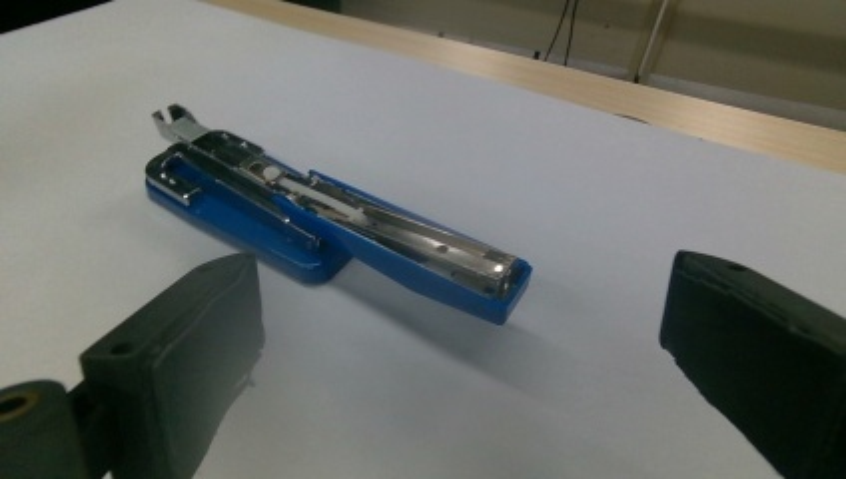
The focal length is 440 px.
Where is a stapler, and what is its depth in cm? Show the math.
Location: (330, 224)
Opposite edges: (302, 282), (347, 184)
Size in pixels = sqrt((347 - 302)**2 + (282 - 184)**2) = 108 px
Physical size ~ 4.8 cm
Depth = focal length * physical size / size in pixels = 440 * 4.8 / 108 = 19.6 cm
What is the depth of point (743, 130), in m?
0.319
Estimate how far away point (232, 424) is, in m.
0.154
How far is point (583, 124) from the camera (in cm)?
28.7
